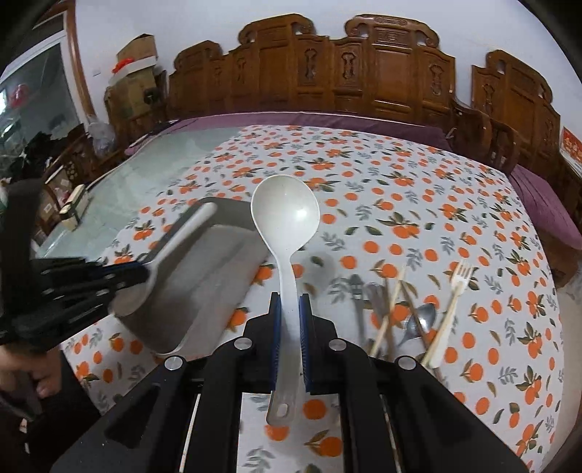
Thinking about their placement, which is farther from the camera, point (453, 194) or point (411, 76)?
point (411, 76)

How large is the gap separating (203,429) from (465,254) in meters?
0.349

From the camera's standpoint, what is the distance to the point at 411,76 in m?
0.778

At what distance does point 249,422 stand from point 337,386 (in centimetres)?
15.4

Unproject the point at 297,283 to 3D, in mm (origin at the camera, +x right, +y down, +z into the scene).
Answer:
(9, 43, 258)

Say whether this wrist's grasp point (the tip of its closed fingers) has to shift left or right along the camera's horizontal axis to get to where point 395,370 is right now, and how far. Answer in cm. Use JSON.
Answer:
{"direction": "right", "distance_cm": 3.6}

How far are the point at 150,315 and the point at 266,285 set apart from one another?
15.9 cm

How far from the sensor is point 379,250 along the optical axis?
276mm

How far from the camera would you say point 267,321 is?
9.6cm

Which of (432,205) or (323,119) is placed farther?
(323,119)

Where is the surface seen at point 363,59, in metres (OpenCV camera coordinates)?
(0.395, -0.996, 0.836)

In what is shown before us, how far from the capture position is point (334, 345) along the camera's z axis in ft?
0.258

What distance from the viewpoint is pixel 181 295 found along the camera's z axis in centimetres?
25.7

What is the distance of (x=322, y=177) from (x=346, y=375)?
0.383 m

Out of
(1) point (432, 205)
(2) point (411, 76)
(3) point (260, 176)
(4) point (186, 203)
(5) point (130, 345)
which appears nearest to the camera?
(5) point (130, 345)

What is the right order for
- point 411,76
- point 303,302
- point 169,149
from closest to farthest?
point 303,302
point 169,149
point 411,76

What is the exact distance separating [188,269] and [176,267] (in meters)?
0.021

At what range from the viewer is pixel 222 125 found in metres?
1.119

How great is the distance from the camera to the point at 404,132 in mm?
831

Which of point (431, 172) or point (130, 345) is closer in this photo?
point (130, 345)

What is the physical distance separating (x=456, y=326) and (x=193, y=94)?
1.979 metres

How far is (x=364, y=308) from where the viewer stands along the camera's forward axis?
8.88 inches

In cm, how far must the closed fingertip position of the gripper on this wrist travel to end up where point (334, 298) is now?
12.1

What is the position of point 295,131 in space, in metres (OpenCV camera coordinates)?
(0.018, -0.334, 0.594)

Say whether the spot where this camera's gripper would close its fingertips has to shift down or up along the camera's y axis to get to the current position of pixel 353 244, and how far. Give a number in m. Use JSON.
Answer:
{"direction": "up", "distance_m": 0.038}

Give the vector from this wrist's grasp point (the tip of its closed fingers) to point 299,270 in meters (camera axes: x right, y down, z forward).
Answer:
(0.011, -0.006, 0.139)

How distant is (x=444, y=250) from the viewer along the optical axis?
0.859 feet
